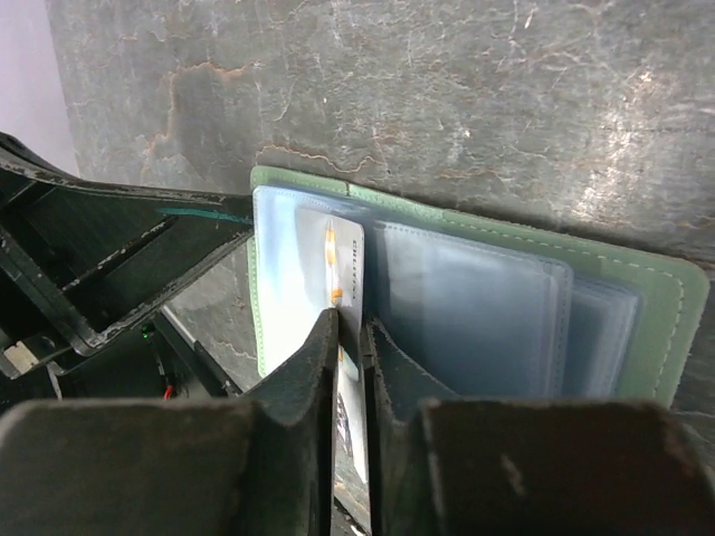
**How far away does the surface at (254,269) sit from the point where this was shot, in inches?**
Roughly 8 in

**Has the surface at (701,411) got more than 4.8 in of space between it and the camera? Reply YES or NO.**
NO

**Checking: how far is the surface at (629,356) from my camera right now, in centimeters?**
Roughly 9 cm

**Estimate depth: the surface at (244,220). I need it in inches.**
Roughly 7 in

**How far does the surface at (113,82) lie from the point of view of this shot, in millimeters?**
Roughly 305 mm

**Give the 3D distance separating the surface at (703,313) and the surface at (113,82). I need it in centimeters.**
Roughly 35 cm

